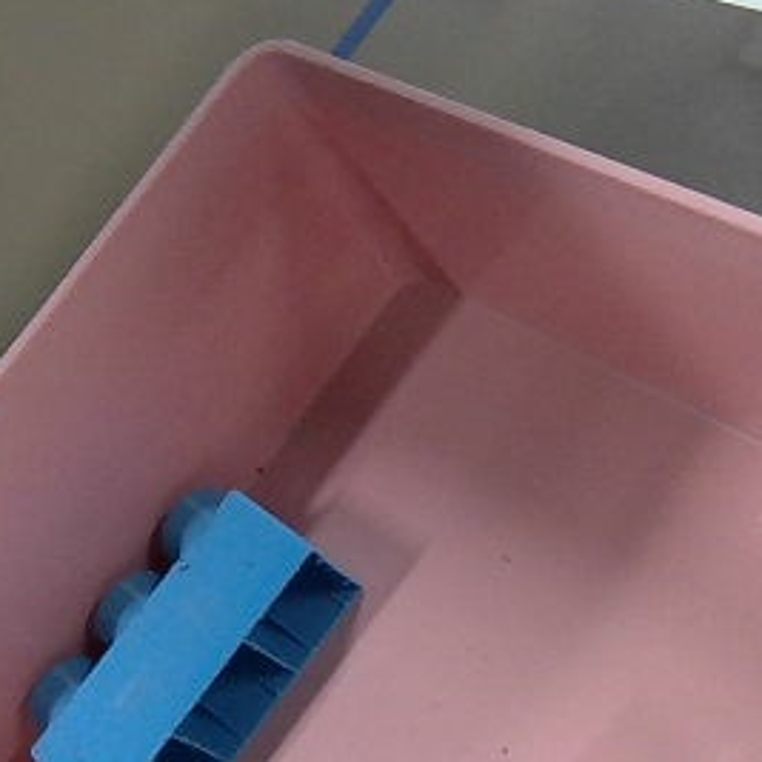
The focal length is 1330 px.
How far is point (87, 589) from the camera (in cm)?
39.8
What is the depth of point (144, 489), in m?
0.397
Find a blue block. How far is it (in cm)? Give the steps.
Pixel: (212, 640)
Endpoints: (100, 605), (257, 725)
Apparent size = sqrt((257 - 100)^2 + (725 - 605)^2) = 198 px
Real size: about 6.0 cm
Distance = focal length * real size / apparent size = 1330 * 6.0 / 198 = 40.3 cm
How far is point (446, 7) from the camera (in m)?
0.488
